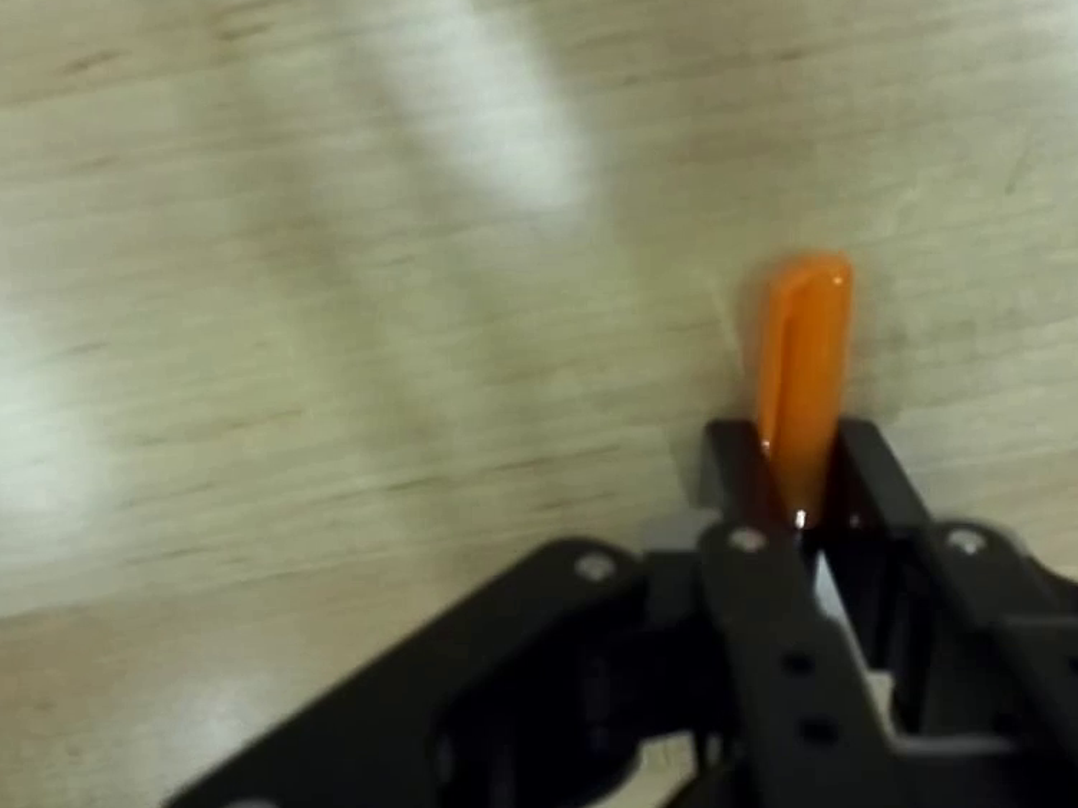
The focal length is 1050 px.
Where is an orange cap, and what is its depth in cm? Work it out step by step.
Pixel: (810, 289)
Opposite edges: (760, 383), (841, 392)
Span in pixels = √((841 - 760)² + (392 - 383)²) = 81 px
Physical span ≈ 1.2 cm
Distance = focal length × physical span / span in pixels = 1050 × 1.2 / 81 = 15.6 cm
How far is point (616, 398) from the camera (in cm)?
16.5
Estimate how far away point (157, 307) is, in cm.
16.1
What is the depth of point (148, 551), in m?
0.176
